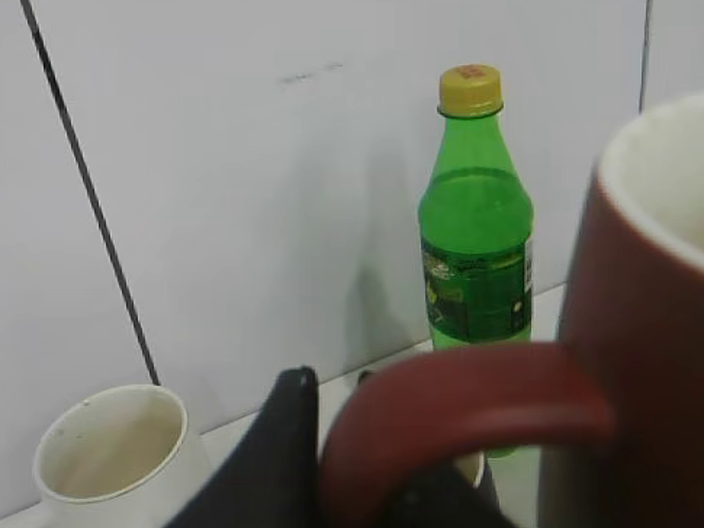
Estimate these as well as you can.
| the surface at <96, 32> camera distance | 35.7 cm |
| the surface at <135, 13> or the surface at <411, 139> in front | The surface at <135, 13> |
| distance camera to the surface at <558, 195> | 55.8 cm |
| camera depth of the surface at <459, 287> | 38.6 cm |
